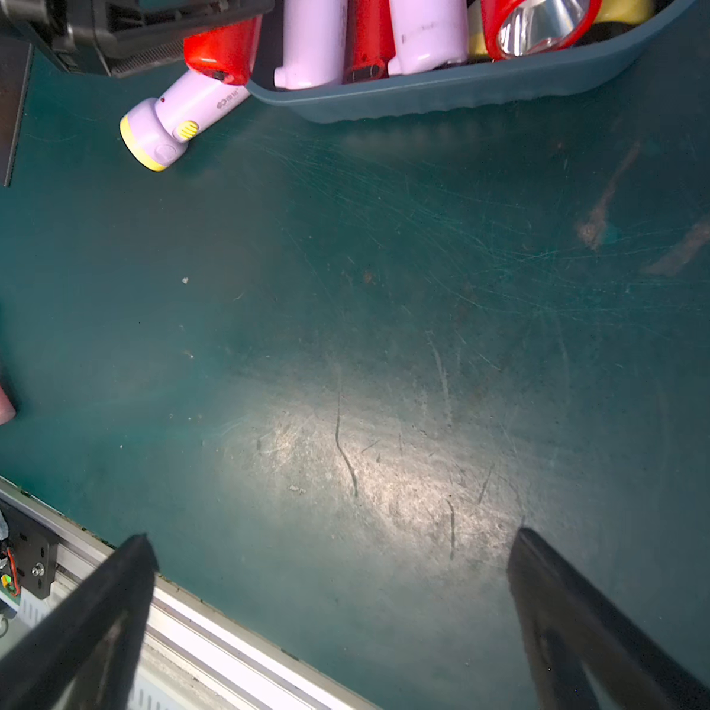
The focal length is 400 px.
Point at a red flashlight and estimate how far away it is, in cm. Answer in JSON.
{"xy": [222, 51], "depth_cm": 20.9}
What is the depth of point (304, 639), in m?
0.32
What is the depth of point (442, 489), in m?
0.27
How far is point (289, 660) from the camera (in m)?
0.32
